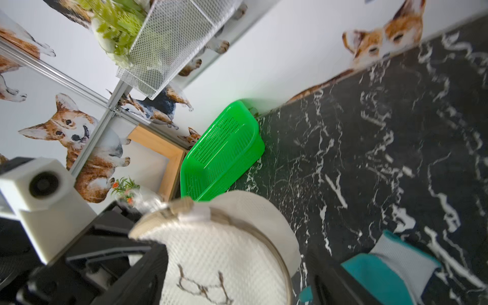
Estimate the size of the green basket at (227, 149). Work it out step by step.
Real size ≈ 38.2 cm
Edges: (181, 194), (255, 120)
Apparent size = √((255 − 181)² + (194 − 120)²) = 105 px
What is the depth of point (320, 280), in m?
0.08
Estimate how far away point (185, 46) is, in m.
0.38
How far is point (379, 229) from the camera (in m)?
0.30
